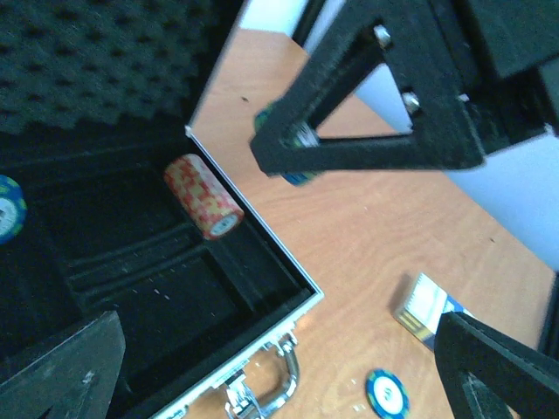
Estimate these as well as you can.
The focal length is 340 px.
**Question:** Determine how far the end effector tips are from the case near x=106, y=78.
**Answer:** 0.241 metres

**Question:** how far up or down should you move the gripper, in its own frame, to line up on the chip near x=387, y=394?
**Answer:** Down by 0.183 metres

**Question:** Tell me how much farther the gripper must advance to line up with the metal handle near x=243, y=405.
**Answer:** 0.068 metres

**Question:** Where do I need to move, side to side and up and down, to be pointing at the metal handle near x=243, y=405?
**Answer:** Left by 0.022 metres, down by 0.127 metres

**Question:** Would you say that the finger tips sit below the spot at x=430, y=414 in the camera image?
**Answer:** No

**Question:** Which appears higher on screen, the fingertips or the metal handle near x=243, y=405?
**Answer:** The fingertips

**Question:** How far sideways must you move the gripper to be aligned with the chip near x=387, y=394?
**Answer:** Right by 0.090 metres

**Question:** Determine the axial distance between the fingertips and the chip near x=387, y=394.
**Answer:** 0.118 metres

